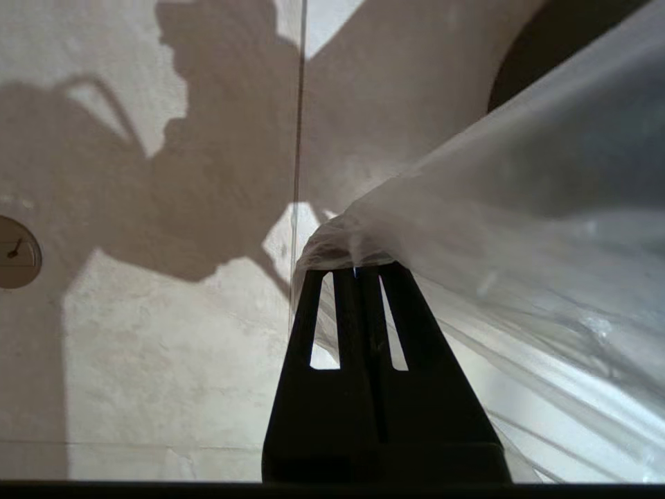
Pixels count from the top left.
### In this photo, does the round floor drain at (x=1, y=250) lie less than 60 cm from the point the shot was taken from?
Yes

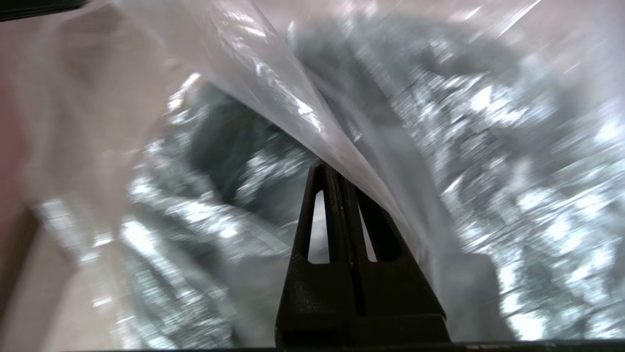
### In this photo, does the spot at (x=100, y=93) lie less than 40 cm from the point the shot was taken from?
No

